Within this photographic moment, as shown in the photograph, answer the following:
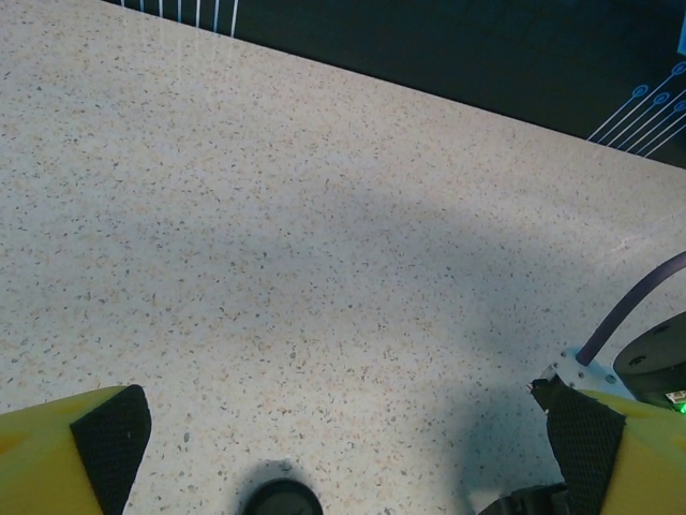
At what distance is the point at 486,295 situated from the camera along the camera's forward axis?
0.387 meters

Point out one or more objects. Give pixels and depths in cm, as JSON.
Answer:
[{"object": "black case", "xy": [281, 500], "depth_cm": 23.6}, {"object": "dark back wall", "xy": [450, 43], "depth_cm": 47.2}]

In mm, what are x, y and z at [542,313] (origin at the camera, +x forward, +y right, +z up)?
(399, 192, -55)

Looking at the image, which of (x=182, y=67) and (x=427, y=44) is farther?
(x=427, y=44)

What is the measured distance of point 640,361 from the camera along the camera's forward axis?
0.553 ft

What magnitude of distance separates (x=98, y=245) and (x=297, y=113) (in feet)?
0.759

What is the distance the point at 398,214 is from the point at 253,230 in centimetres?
14.2

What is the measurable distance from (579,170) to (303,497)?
1.712 ft

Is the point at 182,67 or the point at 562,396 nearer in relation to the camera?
the point at 562,396

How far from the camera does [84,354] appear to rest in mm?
257

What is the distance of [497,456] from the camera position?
312 mm

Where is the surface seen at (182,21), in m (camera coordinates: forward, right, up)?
(0.444, -0.172, 0.252)

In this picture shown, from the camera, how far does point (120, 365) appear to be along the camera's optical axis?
10.26 inches

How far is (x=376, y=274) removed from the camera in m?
0.360

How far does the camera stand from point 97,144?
1.096ft

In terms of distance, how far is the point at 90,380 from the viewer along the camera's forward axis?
25.2 cm

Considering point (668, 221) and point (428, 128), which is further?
point (668, 221)

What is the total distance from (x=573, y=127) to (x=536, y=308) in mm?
322
